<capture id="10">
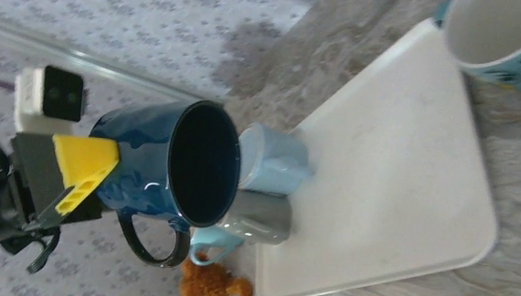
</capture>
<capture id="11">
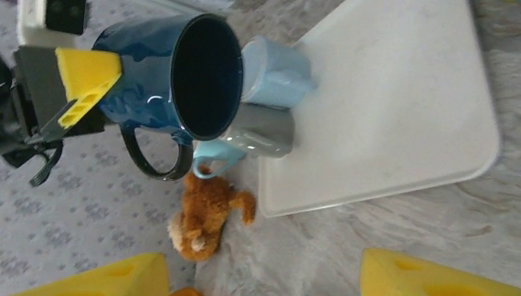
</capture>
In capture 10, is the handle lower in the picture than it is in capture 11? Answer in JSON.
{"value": "yes"}
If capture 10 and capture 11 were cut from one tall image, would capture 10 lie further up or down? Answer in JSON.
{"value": "up"}
